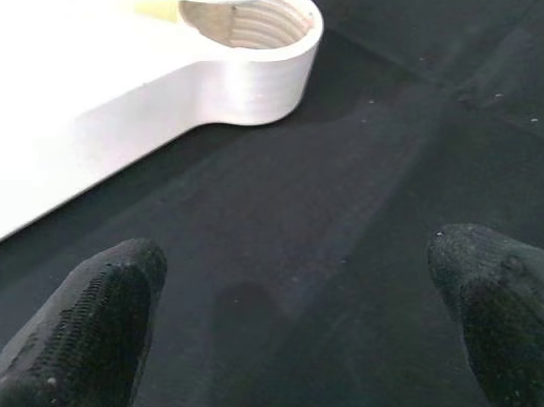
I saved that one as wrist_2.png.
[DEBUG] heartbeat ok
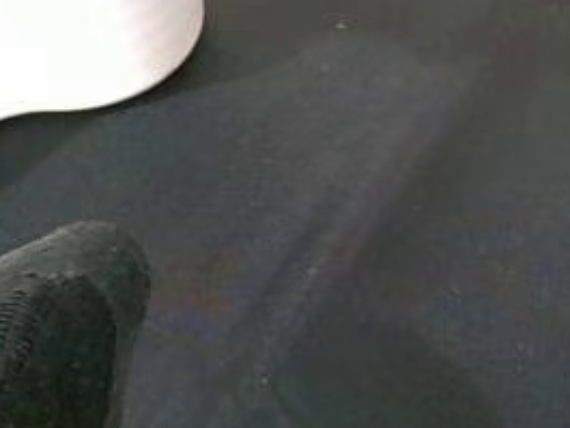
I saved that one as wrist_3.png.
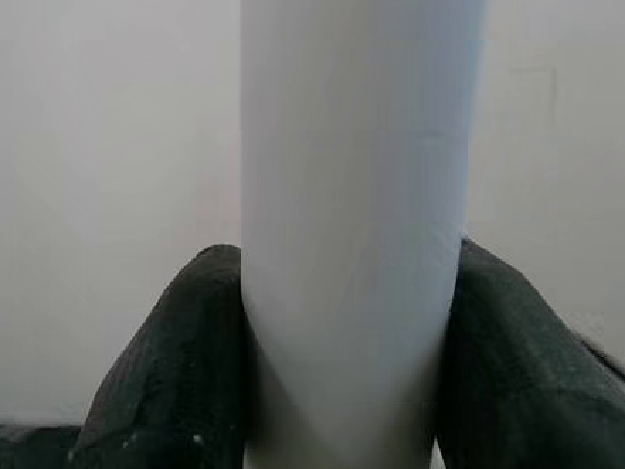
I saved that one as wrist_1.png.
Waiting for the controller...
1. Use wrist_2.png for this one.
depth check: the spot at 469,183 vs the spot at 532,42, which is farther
the spot at 532,42
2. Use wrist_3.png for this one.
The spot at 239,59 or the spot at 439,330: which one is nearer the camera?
the spot at 439,330
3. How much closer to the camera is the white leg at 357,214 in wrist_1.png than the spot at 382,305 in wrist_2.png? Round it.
12 cm
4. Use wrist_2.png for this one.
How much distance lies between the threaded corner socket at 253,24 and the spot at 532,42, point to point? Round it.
roughly 24 cm
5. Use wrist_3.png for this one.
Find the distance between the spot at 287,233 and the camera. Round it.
roughly 18 cm
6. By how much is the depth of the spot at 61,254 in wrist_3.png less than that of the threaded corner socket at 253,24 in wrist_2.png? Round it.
15 cm
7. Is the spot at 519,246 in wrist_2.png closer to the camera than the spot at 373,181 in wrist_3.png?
yes
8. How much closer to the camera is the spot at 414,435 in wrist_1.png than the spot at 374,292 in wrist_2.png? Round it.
11 cm
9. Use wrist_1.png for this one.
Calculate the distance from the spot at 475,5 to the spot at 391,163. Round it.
roughly 2 cm
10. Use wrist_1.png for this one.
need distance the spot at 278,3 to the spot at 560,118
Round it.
roughly 55 cm
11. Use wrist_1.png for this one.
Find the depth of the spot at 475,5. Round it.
roughly 6 cm
